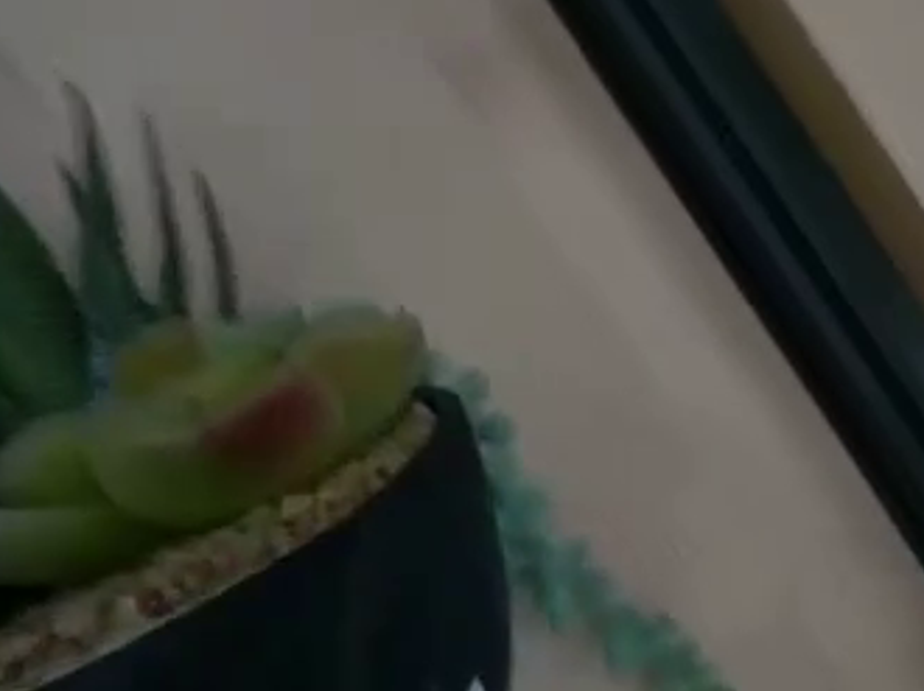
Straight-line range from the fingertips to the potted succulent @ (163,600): 2.2 in.
